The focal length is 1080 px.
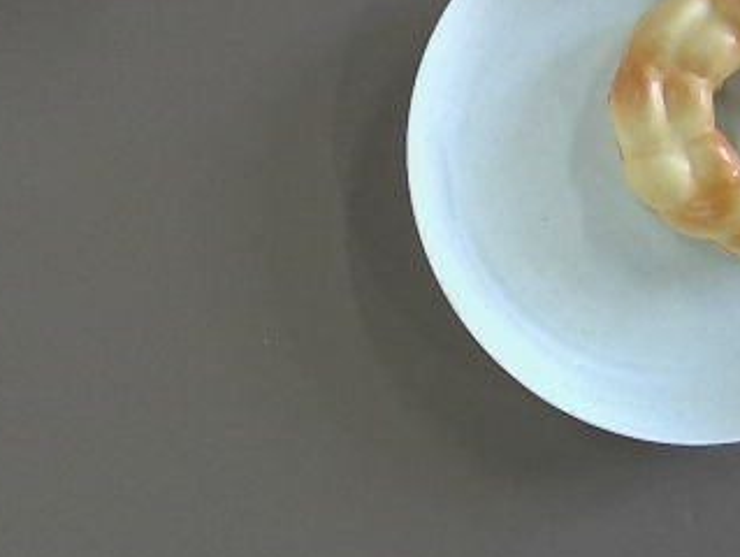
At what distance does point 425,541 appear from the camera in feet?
1.254

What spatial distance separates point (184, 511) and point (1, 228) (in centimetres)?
11.7

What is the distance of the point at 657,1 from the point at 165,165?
189mm

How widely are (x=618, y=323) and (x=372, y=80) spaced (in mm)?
124

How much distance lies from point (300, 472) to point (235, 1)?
169 mm

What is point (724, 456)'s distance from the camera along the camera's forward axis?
391 mm

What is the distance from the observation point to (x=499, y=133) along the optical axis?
0.383m

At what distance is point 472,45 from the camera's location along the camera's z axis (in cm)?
37.6

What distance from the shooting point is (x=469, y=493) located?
0.384 m

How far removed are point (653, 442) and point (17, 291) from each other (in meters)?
0.229

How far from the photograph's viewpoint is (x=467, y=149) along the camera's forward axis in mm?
381

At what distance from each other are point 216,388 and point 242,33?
0.416 feet

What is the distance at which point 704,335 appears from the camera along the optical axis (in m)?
0.384

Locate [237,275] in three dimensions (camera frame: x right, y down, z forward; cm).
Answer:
(-4.7, -0.1, 38.2)

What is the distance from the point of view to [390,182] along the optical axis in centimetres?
38.7

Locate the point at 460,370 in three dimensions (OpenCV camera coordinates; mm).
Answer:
(32, 32, 386)

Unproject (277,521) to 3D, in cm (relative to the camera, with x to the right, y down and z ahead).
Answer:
(-3.2, 8.3, 37.9)

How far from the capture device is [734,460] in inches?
15.41
